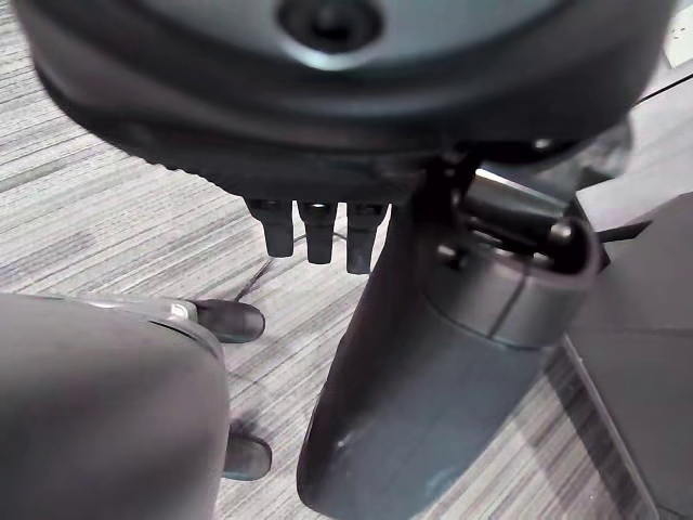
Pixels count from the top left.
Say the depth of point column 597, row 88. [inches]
1.7 in
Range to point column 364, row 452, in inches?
2.8 in
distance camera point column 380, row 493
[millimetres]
75 mm
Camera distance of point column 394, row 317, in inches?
2.4 in
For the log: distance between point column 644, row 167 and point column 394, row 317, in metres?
0.957 m
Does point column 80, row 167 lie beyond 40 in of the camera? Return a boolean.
False
